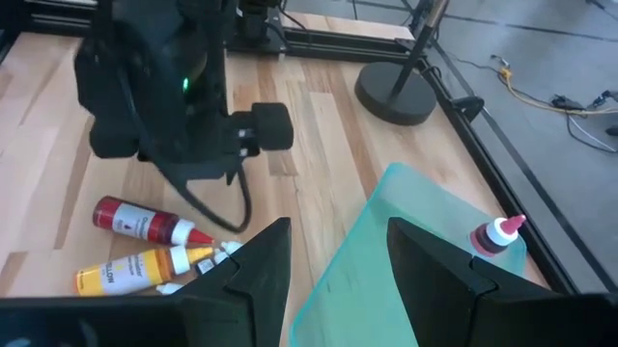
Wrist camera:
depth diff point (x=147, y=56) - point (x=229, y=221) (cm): -20.6
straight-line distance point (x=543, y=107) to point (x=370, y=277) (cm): 281.1
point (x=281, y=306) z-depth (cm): 8.7
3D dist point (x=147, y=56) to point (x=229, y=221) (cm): 23.8
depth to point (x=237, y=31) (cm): 57.5
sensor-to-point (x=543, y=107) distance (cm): 245.1
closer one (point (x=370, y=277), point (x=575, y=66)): point (x=370, y=277)
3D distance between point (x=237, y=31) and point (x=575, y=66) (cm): 371.4
